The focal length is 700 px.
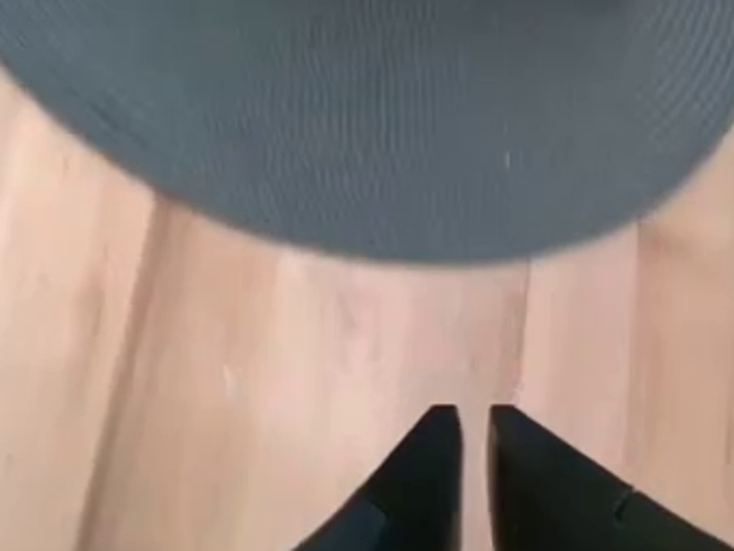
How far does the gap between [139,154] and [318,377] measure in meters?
0.098

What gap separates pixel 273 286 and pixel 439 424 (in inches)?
6.19

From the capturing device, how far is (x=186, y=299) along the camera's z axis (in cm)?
24.0

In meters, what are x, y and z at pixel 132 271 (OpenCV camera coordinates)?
(-0.078, -0.001, 0.238)

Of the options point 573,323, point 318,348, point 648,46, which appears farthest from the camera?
point 648,46

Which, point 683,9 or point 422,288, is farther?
point 683,9

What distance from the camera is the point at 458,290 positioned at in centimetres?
26.2

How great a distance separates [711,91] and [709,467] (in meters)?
0.168

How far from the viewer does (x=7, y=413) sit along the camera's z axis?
8.63 inches

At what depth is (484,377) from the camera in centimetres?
25.6

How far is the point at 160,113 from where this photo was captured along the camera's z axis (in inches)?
9.90

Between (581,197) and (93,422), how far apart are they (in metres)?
0.199

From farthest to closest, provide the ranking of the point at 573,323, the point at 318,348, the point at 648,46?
the point at 648,46
the point at 573,323
the point at 318,348

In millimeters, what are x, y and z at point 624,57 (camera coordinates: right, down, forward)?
(113, -96, 306)

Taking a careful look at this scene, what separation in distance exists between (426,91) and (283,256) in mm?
88

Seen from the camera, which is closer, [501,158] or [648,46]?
[501,158]

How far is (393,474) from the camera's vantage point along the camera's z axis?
0.078 m

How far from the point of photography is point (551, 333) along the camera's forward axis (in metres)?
0.266

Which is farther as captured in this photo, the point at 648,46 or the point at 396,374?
the point at 648,46

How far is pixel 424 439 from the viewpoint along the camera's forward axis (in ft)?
0.294

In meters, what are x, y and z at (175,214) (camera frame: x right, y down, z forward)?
(-0.065, -0.020, 0.246)

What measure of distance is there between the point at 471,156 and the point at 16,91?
16.2cm

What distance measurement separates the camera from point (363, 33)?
0.278 meters
